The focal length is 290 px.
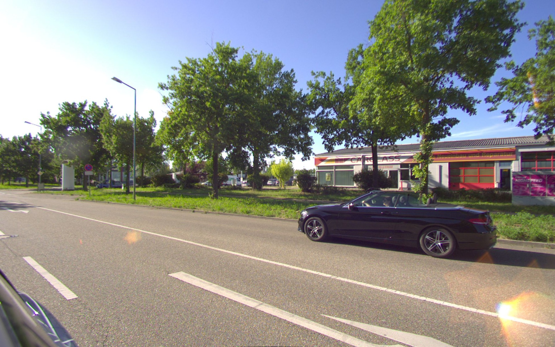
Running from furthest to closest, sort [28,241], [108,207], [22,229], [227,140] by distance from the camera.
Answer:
[108,207], [227,140], [22,229], [28,241]

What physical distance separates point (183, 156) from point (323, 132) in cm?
953

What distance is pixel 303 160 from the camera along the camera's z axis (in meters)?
28.1

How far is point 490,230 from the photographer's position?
18.4 ft

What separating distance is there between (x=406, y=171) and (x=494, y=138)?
31.0 feet

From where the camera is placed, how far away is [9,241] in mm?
7271

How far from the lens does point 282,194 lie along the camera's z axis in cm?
2582

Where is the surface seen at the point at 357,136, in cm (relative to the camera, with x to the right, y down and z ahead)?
(544, -227, 1856)

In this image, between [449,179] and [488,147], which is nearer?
[488,147]

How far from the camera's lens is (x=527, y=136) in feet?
96.8

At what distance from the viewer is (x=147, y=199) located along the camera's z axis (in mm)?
23768

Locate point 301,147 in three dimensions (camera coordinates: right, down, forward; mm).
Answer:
(2439, -2104, 25229)

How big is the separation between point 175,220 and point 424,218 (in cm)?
955

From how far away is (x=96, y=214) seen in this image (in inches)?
555

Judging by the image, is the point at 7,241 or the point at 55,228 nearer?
the point at 7,241

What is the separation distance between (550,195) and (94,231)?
19.2m

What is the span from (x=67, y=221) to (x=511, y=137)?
3860 cm

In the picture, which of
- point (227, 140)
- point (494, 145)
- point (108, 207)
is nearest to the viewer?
point (227, 140)

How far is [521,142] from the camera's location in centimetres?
2411

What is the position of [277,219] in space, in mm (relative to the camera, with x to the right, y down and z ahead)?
(156, 1907, 12110)

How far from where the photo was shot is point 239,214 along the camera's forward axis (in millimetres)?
13758

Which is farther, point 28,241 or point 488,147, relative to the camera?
point 488,147

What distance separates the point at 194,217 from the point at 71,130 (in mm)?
31257
